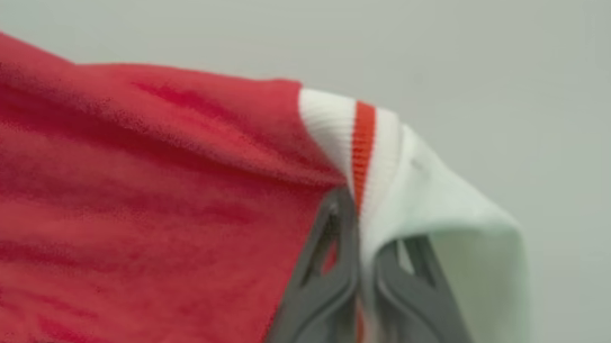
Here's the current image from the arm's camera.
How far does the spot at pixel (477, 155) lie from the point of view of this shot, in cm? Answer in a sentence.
The range from the camera to the spot at pixel (477, 155) is 46.2 cm.

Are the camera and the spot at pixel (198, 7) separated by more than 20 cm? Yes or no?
yes

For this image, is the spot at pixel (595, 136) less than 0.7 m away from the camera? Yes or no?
yes

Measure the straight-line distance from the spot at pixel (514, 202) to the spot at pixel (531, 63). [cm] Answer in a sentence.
The estimated distance from the spot at pixel (531, 63) to the spot at pixel (514, 202) is 12.1 cm.

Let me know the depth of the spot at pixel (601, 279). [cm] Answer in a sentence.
The z-distance from the camera to the spot at pixel (601, 279) is 47.0 cm.

